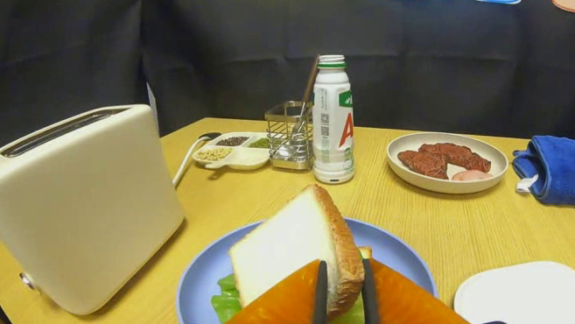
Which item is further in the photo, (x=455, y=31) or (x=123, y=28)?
(x=123, y=28)

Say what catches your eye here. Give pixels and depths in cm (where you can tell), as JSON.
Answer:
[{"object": "toaster", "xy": [78, 204]}, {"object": "blue plate", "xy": [400, 252], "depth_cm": 22.9}]

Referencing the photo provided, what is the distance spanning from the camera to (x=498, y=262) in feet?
0.704

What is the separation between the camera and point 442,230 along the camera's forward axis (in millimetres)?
287

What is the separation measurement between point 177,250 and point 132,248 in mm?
65

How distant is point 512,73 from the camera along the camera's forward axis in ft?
1.757

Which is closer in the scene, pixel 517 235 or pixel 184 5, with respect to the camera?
pixel 517 235

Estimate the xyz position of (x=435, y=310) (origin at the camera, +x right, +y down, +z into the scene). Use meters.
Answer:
(0.050, 0.064, 0.081)

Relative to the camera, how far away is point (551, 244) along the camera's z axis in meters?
0.208

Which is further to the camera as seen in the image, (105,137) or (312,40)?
(312,40)

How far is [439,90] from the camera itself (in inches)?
25.03

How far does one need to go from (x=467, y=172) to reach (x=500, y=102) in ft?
1.234

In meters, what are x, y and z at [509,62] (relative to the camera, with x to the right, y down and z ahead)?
(0.556, -0.293, 0.527)

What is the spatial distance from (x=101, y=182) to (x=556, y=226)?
0.498 metres

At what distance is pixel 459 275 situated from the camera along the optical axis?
0.214 metres

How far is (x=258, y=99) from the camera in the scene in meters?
0.822

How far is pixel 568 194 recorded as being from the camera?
9.78 inches

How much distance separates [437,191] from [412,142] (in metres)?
0.176
